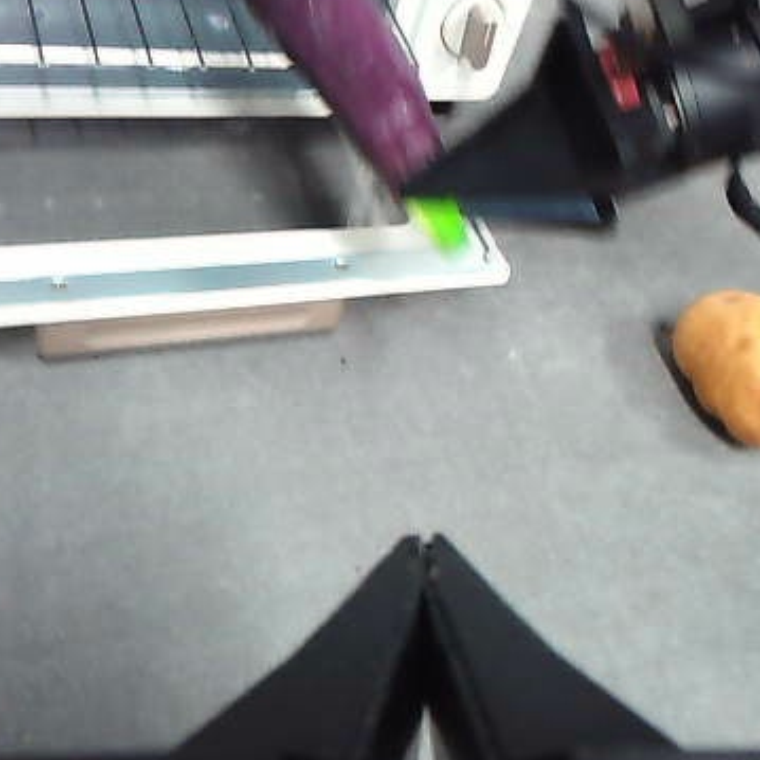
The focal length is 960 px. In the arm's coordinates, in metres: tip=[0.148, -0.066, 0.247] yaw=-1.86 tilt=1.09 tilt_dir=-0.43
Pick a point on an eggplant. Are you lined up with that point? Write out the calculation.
Eggplant: pixel (333, 37)
Going straight down, the gripper lands: below the picture
Offset right in the picture ≈ -0.012 m
Offset up in the picture ≈ 0.279 m
Picture right, in the arm's axes = (cos(yaw), sin(yaw)) = (cos(-1.86), sin(-1.86)) = (-0.285, -0.958)
Picture up, in the arm's axes = (-sin(yaw), cos(yaw)) = (0.958, -0.285)
Move = offset right × picture right + offset up × picture up = -0.012 × (-0.285, -0.958) + 0.279 × (0.958, -0.285) = (0.271, -0.068) m
Target = tip + move = (0.148, -0.066) + (0.271, -0.068) = (0.419, -0.134) m
Distance to move = √(0.271² + (-0.068)²) = 0.279 m
Lined up (within 0.02 m)? 0.279 ≥ 0.02, so no
